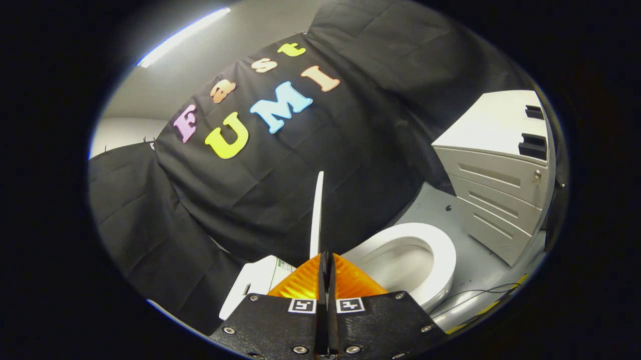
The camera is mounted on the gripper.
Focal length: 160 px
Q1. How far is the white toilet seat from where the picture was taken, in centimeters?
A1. Around 27.6 centimetres

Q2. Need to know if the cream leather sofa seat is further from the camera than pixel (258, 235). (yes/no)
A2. I can't see the cream leather sofa seat here.

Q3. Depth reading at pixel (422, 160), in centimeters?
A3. Around 113.8 centimetres

